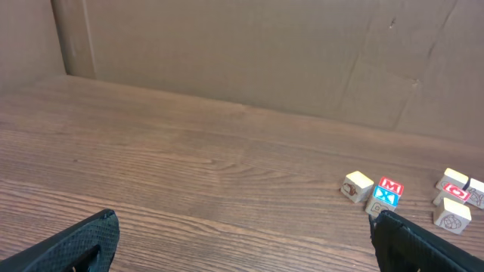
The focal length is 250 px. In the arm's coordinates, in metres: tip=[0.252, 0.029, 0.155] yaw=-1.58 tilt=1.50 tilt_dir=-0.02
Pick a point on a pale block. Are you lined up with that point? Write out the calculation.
Pale block: at (452, 218)
Where the gripper would land if it went straight down: below the picture
Gap right in the picture ≈ 0.304 m
Gap up in the picture ≈ 0.161 m
Picture right, in the arm's axes = (cos(yaw), sin(yaw)) = (cos(-1.58), sin(-1.58)) = (-0.009, -1.000)
Picture up, in the arm's axes = (-sin(yaw), cos(yaw)) = (1.000, -0.009)
Move = gap right · picture right + gap up · picture up = 0.304 · (-0.009, -1.000) + 0.161 · (1.000, -0.009) = (0.158, -0.305) m
Goal = tip + move = (0.252, 0.029) + (0.158, -0.305) = (0.410, -0.276) m
Length of the move = √(0.158² + (-0.305)²) = 0.343 m
Lined up (within 0.02 m)? 0.343 ≥ 0.02, so no
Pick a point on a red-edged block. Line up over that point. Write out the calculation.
Red-edged block: at (389, 184)
Where the gripper would land if it went straight down: below the picture
Gap right in the picture ≈ 0.233 m
Gap up in the picture ≈ 0.206 m
Picture right, in the arm's axes = (cos(yaw), sin(yaw)) = (cos(-1.58), sin(-1.58)) = (-0.009, -1.000)
Picture up, in the arm's axes = (-sin(yaw), cos(yaw)) = (1.000, -0.009)
Move = gap right · picture right + gap up · picture up = 0.233 · (-0.009, -1.000) + 0.206 · (1.000, -0.009) = (0.204, -0.235) m
Goal = tip + move = (0.252, 0.029) + (0.204, -0.235) = (0.456, -0.206) m
Length of the move = √(0.204² + (-0.235)²) = 0.311 m
Lined up to begin with (within 0.02 m)? 0.311 ≥ 0.02, so no
